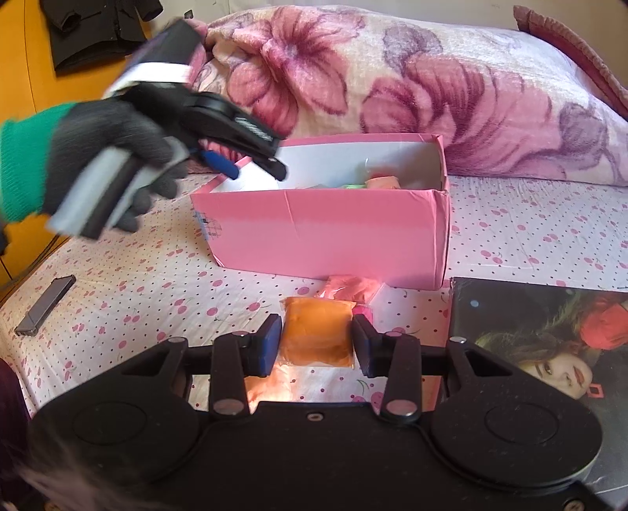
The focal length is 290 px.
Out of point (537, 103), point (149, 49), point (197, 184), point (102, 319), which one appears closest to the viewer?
point (149, 49)

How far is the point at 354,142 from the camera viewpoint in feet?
1.332

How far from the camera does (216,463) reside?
40 millimetres

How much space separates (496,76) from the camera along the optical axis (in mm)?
358

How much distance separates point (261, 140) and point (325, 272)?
0.149 meters

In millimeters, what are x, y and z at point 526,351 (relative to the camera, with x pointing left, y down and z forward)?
(-144, 66, 153)

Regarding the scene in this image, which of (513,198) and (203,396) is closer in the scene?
(203,396)

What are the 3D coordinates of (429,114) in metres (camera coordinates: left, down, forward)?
(-0.190, -0.233, 0.423)

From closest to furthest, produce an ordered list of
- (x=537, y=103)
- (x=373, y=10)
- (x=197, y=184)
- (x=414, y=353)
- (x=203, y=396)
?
(x=414, y=353), (x=203, y=396), (x=537, y=103), (x=197, y=184), (x=373, y=10)

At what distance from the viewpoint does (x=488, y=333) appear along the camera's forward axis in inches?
6.93

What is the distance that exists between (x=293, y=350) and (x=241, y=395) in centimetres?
6.8

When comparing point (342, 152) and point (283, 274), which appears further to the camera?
point (342, 152)

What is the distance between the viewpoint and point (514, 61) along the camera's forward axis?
1.181 ft

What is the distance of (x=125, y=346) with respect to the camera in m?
0.262

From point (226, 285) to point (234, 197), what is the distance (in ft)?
0.345

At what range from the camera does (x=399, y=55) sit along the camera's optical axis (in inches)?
17.14

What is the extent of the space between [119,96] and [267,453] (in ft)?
0.748

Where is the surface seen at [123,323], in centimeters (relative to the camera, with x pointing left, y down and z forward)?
(23.7, 8.4, 29.6)

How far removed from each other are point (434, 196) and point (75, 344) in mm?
433

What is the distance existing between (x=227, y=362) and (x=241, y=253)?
27.0 centimetres

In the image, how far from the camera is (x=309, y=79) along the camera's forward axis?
49.8 centimetres

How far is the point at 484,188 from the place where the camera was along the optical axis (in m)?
0.434

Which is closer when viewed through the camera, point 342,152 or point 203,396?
point 203,396
